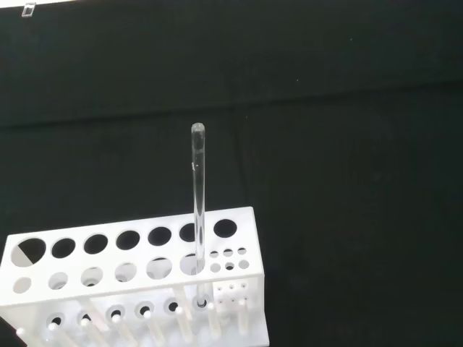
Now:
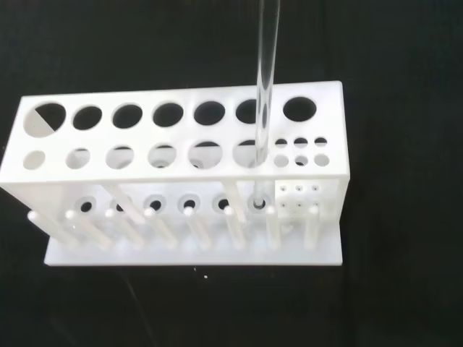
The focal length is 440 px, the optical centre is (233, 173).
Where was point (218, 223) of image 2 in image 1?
[170, 323]
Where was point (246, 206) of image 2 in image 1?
[191, 306]
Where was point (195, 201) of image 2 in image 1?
[149, 307]
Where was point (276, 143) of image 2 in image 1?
[211, 254]
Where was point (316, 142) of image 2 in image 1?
[238, 251]
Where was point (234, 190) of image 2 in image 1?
[182, 293]
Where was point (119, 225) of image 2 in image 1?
[91, 333]
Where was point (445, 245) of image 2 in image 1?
[342, 320]
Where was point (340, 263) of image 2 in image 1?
[267, 344]
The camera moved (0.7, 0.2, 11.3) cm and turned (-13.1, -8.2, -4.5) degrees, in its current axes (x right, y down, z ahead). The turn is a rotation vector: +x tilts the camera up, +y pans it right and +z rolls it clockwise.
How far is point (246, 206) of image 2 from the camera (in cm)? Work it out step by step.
In image 1: (191, 306)
Lens distortion: small
With the camera's turn undone = (191, 306) rotated by (13.1, 8.2, 4.5) degrees = (249, 200)
Disparity in y = 200 − 206 = -6 px, too small to triangulate
Depth by eye ≈ 34.9 cm
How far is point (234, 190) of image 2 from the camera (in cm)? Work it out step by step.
In image 1: (182, 293)
Lens distortion: small
With the camera's turn undone = (182, 293) rotated by (13.1, 8.2, 4.5) degrees = (241, 187)
Disparity in x = 241 − 234 = 7 px, too small to triangulate
Depth by eye ≈ 29.1 cm
